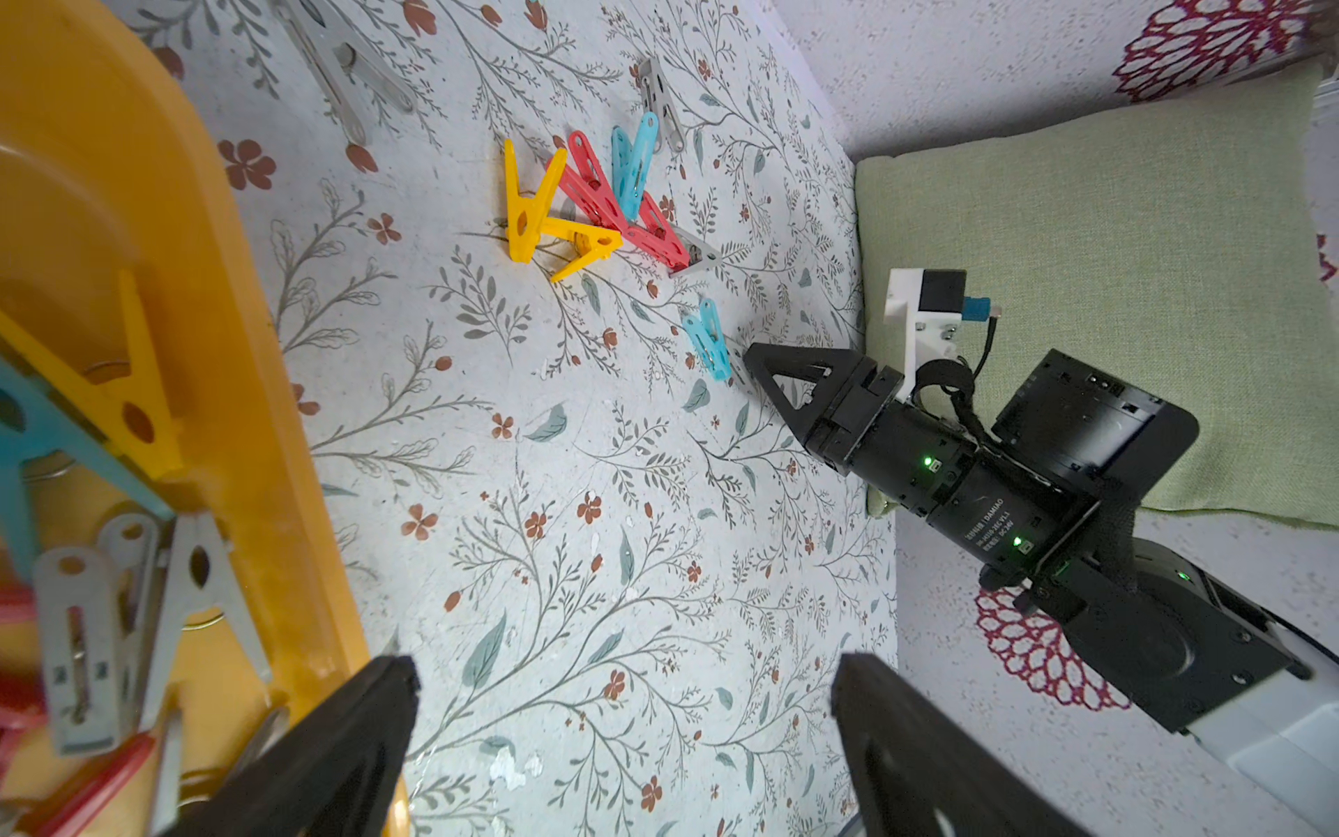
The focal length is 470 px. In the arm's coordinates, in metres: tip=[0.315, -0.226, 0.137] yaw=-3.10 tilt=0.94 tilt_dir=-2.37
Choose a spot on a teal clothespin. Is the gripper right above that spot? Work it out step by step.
Teal clothespin: pixel (630, 152)
Going straight down, the gripper lands at: (398, 575)
Offset right in the image ≈ 0.131 m
Offset up in the image ≈ 0.231 m
Image right, in the arm's axes = (cos(yaw), sin(yaw)) = (cos(-3.10), sin(-3.10)) = (-0.999, -0.042)
Image up, in the arm's axes = (-sin(yaw), cos(yaw)) = (0.042, -0.999)
Move = offset right · image right + offset up · image up = 0.131 · (-0.999, -0.042) + 0.231 · (0.042, -0.999) = (-0.121, -0.236) m
New position = tip + move = (0.315, -0.226) + (-0.121, -0.236) = (0.194, -0.462) m
Distance to move = √((-0.121)² + (-0.236)²) = 0.265 m
Lined up (within 0.02 m)? 0.265 ≥ 0.02, so no
